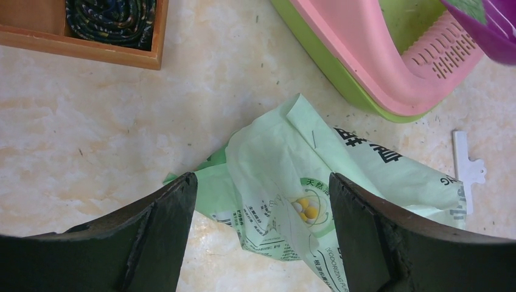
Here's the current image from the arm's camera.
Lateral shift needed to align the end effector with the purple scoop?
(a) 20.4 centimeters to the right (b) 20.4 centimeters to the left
a
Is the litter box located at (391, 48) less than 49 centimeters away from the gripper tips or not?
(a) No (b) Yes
b
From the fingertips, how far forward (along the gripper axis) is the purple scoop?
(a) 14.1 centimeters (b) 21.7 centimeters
a
